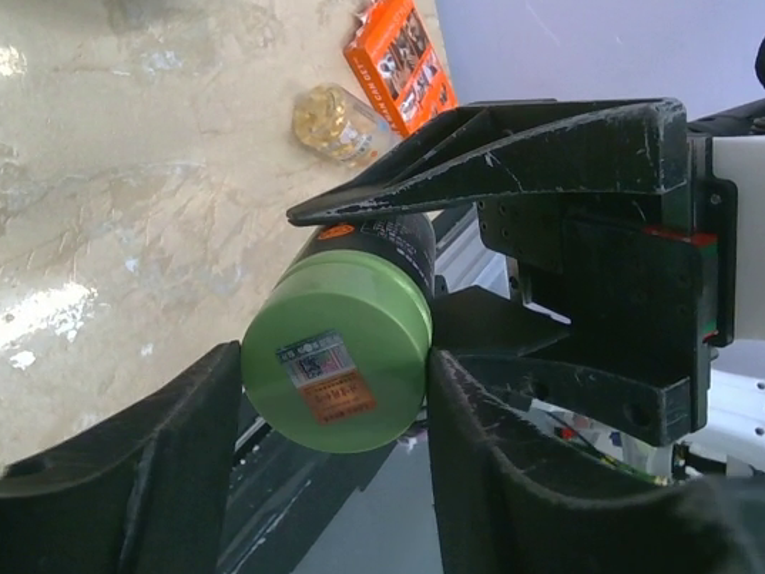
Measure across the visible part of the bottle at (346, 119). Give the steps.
Physical size ≈ 4.9 cm
Endpoints: (323, 154), (360, 101)
Apparent size = √((360 − 323)² + (154 − 101)²) = 65 px
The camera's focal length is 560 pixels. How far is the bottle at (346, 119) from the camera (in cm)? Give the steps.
Depth = focal length × physical size / apparent size = 560 × 4.9 / 65 = 42.2 cm
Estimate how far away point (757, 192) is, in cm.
14.0
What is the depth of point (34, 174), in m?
0.286
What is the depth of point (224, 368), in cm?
11.9
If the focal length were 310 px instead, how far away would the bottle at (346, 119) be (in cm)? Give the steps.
Depth = focal length × physical size / apparent size = 310 × 4.9 / 65 = 23.4 cm
